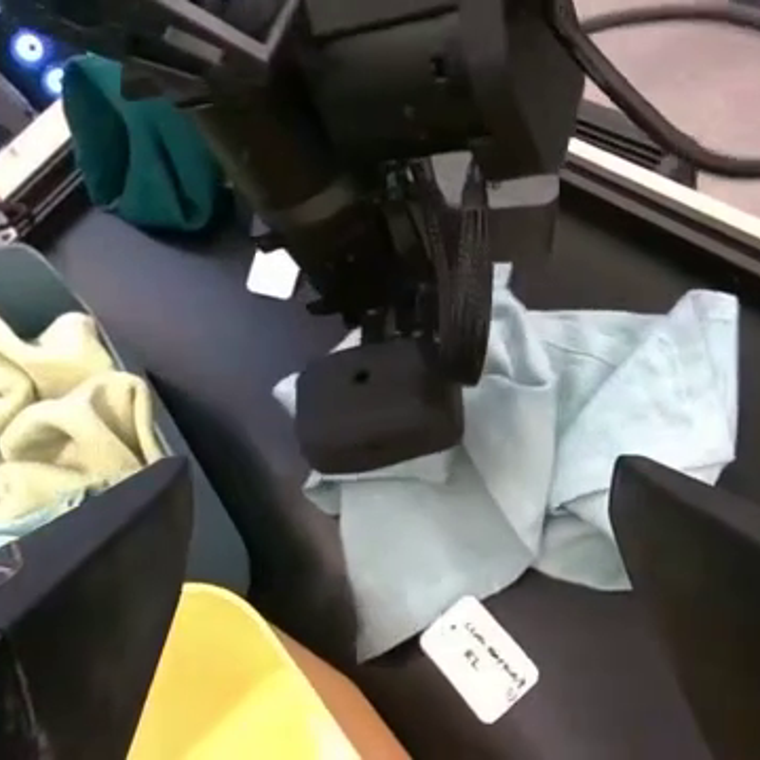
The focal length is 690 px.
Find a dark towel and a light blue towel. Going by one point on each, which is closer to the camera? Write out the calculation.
Dark towel: at (157, 138), depth ≈ 50.0 cm
Light blue towel: at (579, 412), depth ≈ 34.7 cm
Depths: 34.7 < 50.0
Closer: light blue towel
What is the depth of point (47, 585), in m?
0.065
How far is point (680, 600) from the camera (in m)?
0.090
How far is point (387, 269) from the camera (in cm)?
26.8
